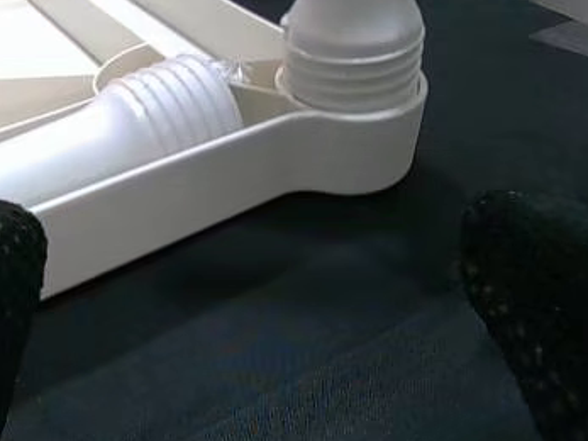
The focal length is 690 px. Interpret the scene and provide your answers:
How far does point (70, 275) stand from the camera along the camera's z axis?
0.667 ft

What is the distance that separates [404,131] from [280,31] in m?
0.067

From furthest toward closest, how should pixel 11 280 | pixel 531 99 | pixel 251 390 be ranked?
pixel 531 99
pixel 251 390
pixel 11 280

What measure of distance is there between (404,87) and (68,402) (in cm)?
13.7

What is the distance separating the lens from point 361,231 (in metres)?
0.231

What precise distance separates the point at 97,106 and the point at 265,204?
6.7 centimetres

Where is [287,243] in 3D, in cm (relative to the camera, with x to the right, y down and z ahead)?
(-0.2, 0.7, 22.7)

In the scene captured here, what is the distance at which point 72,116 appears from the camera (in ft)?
0.684

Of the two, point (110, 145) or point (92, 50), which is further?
point (92, 50)

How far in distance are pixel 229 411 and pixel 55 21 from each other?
0.256 metres

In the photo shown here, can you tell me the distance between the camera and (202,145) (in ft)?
0.688

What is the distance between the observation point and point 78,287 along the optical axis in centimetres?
21.1

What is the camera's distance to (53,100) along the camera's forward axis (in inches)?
9.75

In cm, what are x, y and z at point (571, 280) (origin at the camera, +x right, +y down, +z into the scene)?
(3.0, 0.6, 8.1)

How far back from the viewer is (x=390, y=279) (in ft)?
0.706

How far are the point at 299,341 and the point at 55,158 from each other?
0.284ft

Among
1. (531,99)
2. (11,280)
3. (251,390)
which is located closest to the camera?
(11,280)

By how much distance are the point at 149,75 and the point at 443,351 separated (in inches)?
4.73

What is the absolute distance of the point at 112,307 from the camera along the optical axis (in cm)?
20.3

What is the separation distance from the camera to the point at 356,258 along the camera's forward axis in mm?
222

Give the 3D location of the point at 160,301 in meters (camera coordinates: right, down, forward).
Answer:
(-0.040, 0.024, 0.206)

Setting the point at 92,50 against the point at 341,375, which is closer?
the point at 341,375

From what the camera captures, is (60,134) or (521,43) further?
(521,43)
